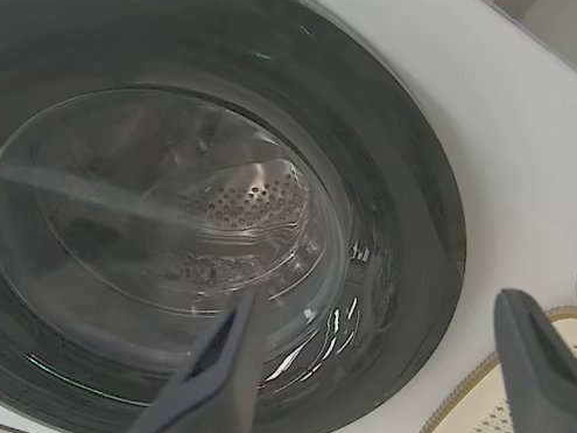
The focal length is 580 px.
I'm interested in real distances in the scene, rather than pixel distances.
The distance from the spot at (353, 97) to the spot at (204, 58) is 9.7 centimeters.
The distance from the spot at (56, 307) to the spot at (498, 231) is 39.7 centimeters.
The distance from the spot at (367, 398) to the spot at (139, 327) is 22.7 centimeters.
In camera coordinates, the spot at (498, 231) has a depth of 46.8 centimeters.
The distance from the camera to the spot at (204, 58) is 37.0 centimeters.
